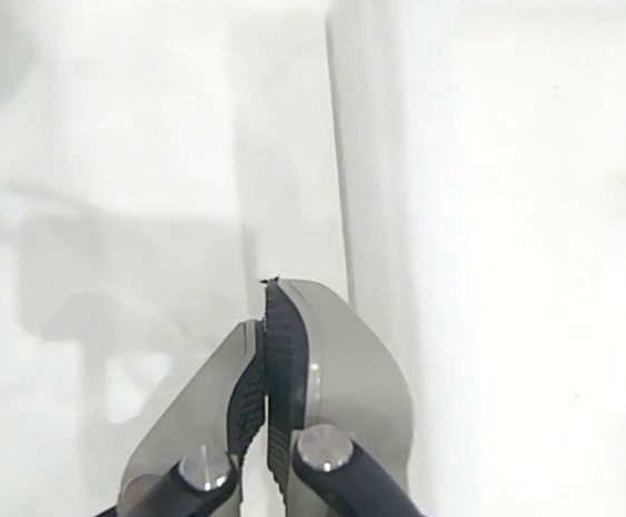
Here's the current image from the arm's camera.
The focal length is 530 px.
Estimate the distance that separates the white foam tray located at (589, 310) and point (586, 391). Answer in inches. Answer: 1.0
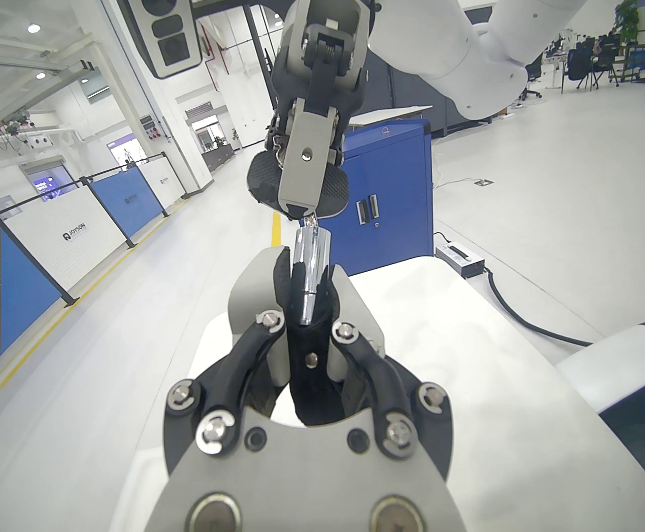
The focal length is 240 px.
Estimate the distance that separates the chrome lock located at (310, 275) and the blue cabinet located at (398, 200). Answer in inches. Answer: 43.5
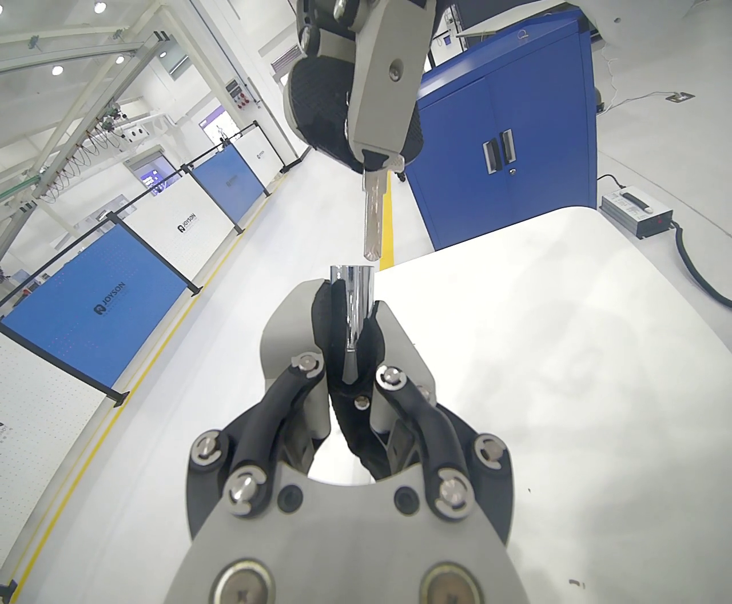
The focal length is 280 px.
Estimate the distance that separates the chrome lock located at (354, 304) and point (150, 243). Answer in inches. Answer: 149.3
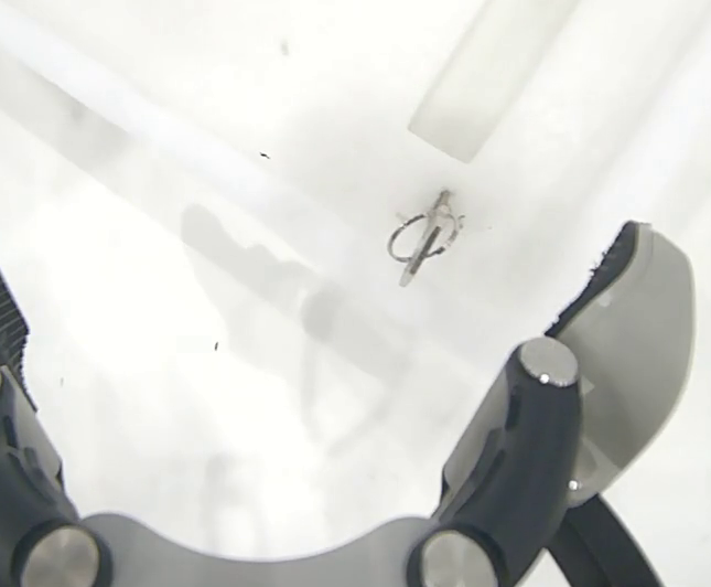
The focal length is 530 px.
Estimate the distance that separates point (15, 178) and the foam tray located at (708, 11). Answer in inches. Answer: 10.6
